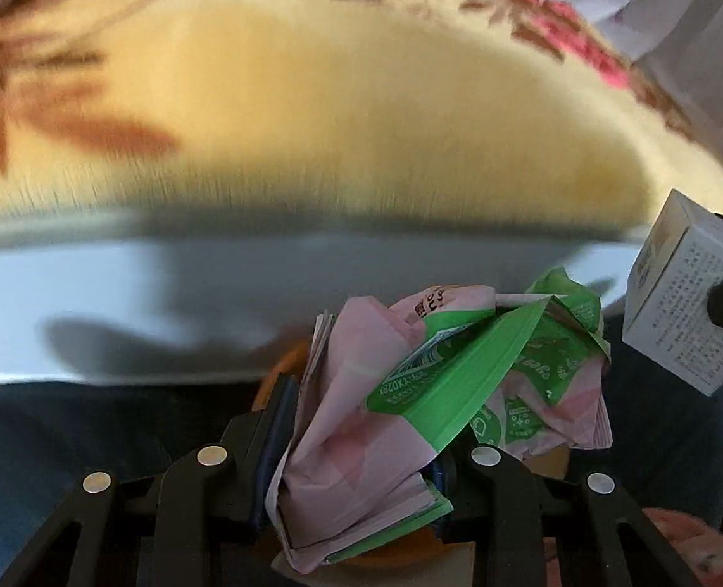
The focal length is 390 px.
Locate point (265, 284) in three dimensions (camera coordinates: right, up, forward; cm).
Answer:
(-6.1, 0.5, 24.3)

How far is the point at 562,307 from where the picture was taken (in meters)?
0.12

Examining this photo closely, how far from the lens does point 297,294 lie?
262mm

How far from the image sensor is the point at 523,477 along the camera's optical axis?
0.07 meters

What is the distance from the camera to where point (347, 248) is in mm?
225

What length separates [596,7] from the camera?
543 millimetres

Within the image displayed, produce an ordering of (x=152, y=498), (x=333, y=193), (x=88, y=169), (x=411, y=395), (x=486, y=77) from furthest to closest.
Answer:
(x=486, y=77), (x=333, y=193), (x=88, y=169), (x=411, y=395), (x=152, y=498)

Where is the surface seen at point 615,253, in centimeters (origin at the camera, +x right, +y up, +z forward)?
(23.3, 3.6, 30.1)

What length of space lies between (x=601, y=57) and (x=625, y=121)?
35.5 cm

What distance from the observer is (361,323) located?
3.24 inches

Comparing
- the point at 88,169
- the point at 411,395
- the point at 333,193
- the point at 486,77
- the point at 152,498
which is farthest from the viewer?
the point at 486,77

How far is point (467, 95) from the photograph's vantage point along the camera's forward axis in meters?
0.18

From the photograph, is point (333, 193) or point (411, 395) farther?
point (333, 193)

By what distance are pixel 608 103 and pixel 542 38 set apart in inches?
7.76

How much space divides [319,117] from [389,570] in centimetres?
33.7

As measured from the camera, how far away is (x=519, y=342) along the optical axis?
3.72 inches

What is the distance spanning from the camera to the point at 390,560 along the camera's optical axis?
0.27 m

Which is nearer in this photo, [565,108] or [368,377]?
[368,377]

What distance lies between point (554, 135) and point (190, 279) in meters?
0.23

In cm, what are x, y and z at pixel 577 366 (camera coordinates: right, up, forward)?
(7.6, -2.6, 12.0)

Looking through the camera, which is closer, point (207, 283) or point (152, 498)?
point (152, 498)

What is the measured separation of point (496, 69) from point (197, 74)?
0.18 m

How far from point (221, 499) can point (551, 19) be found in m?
0.75
